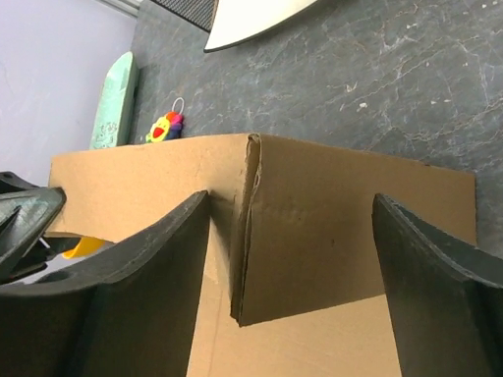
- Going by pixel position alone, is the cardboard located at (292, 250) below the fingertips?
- Yes.
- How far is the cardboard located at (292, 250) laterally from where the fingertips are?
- 0.1 cm to the left.
